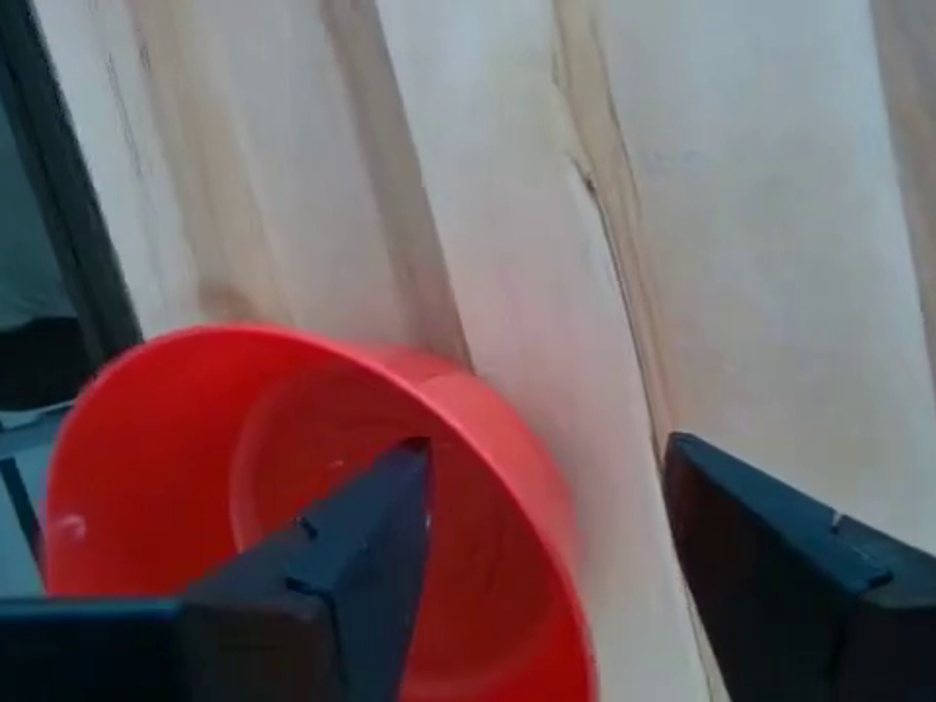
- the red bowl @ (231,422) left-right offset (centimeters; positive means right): -7.2
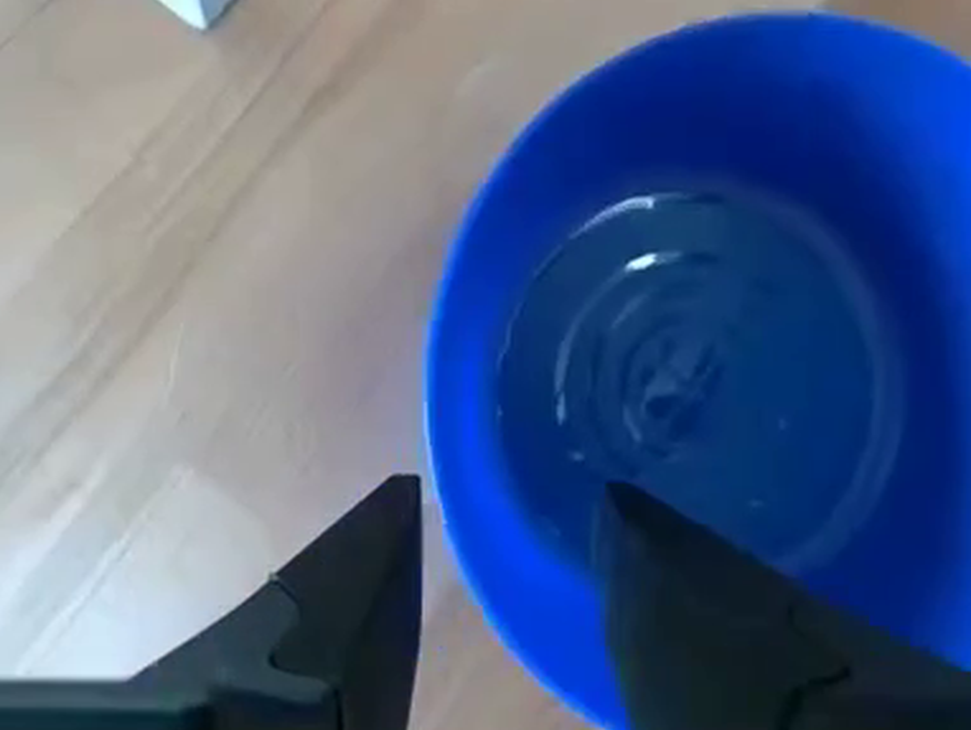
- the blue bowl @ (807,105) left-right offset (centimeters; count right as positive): +5.4
